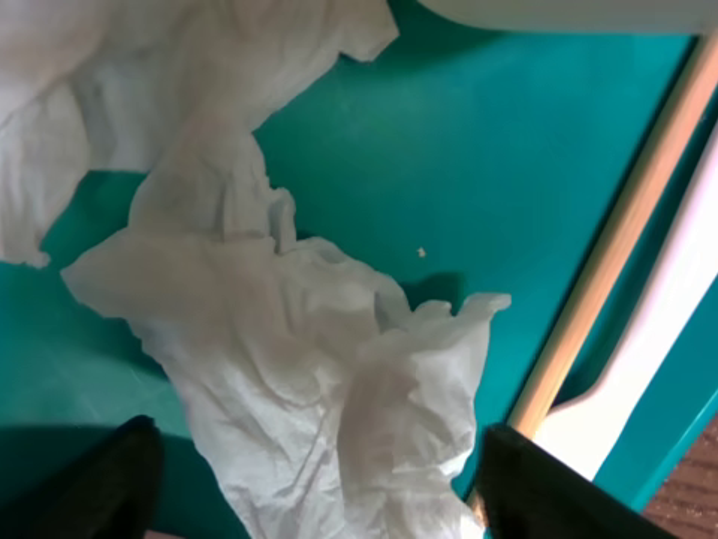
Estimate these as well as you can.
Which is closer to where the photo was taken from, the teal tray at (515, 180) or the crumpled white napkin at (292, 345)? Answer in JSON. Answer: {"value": "crumpled white napkin"}
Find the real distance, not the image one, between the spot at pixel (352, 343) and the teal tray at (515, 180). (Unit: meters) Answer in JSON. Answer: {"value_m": 0.05}
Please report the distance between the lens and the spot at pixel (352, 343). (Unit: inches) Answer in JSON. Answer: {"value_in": 4}
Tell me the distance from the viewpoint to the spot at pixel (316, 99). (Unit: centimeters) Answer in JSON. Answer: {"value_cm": 9}
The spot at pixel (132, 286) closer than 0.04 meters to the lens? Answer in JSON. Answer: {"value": false}
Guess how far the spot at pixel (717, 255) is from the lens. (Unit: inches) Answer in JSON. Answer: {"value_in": 5}
